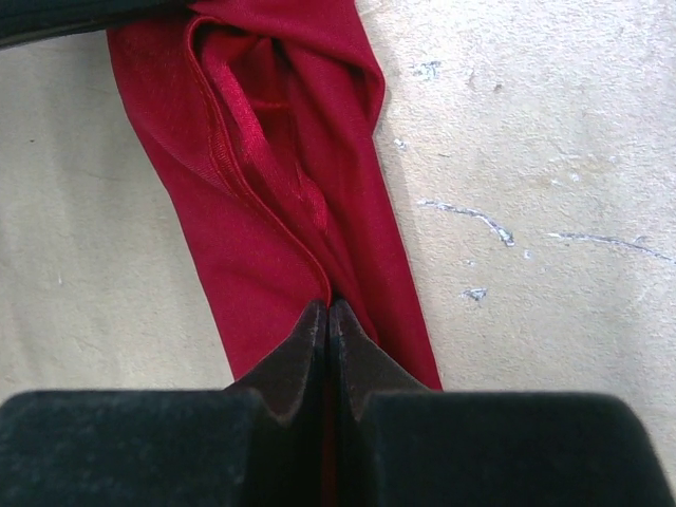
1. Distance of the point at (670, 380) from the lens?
0.13 metres
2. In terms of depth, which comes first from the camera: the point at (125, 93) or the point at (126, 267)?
the point at (125, 93)
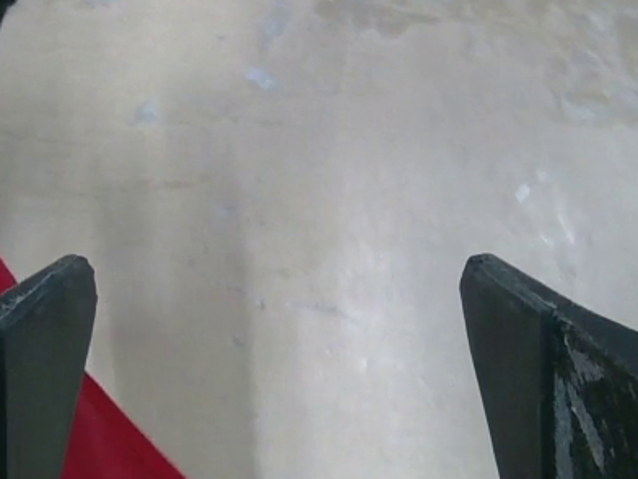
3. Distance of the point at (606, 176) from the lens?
0.35 metres
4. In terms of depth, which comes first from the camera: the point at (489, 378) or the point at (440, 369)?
the point at (489, 378)
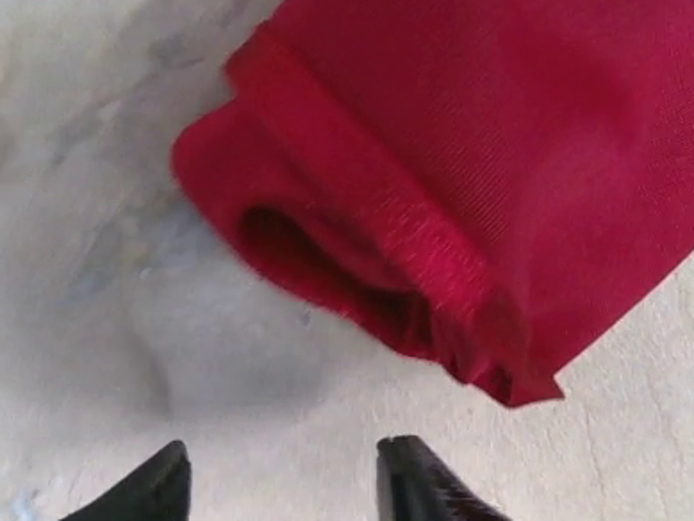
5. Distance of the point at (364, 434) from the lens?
0.17 metres
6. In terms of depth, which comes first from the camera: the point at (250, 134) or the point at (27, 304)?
the point at (250, 134)
